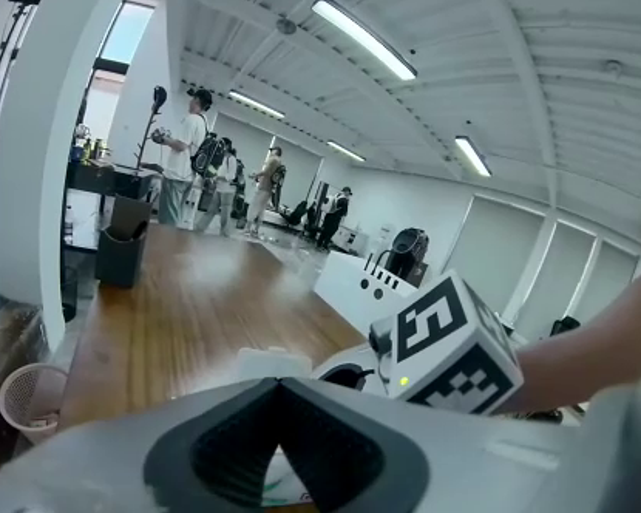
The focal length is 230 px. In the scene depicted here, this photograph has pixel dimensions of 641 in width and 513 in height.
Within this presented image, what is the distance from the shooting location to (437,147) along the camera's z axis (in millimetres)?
3596

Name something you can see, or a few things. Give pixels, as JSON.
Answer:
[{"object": "wipes pack", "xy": [280, 479]}]

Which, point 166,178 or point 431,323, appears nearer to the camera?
point 431,323

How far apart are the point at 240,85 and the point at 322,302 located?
457.9 centimetres

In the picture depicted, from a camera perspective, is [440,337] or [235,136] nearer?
[440,337]

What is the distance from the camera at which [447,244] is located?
4.409 metres

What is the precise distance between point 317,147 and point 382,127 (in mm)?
1407

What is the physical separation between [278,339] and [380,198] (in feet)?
16.803

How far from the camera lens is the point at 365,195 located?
17.304 ft

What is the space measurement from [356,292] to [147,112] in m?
5.550

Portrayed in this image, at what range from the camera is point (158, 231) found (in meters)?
0.684

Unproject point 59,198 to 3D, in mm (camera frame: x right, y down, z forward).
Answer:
(-1006, -241, 551)

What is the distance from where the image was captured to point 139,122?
3.705 meters

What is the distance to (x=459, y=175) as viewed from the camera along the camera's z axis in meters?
4.093

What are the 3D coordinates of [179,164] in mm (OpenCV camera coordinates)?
(-1243, -856, 1780)

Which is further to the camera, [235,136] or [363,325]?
[235,136]

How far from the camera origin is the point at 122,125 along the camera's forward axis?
138.48 inches

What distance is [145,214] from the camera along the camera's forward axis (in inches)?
14.42
